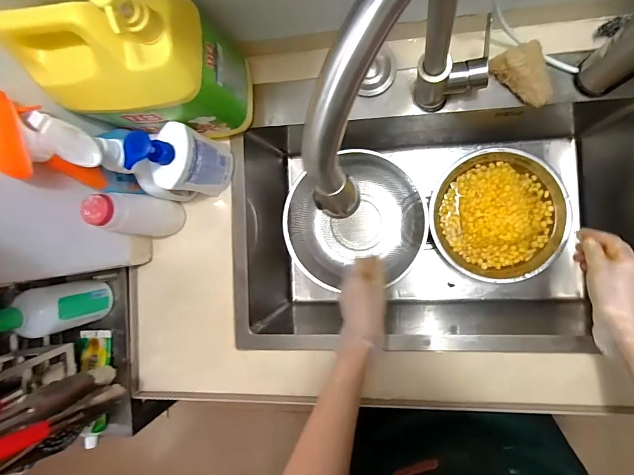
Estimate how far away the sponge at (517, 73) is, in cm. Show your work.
Opposite edges: (519, 44), (539, 107)
Actual span ≈ 9.7 cm
Span in the image = √((539 - 519)² + (107 - 44)²) = 66 px
Focal length ≈ 360 px
Distance from the camera = focal length · actual span / span in the image = 360 · 9.7 / 66 = 52.9 cm
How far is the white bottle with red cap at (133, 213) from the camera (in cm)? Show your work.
Opposite edges: (80, 206), (186, 221)
Actual span ≈ 16.5 cm
Span in the image = √((186 - 80)² + (221 - 206)²) = 107 px
Distance from the camera = focal length · actual span / span in the image = 360 · 16.5 / 107 = 55.5 cm
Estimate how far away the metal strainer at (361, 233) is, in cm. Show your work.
Opposite edges: (282, 220), (426, 220)
Actual span ≈ 30.0 cm
Span in the image = 426 - 282 = 144 px
Distance from the camera = focal length · actual span / span in the image = 360 · 30.0 / 144 = 75.0 cm
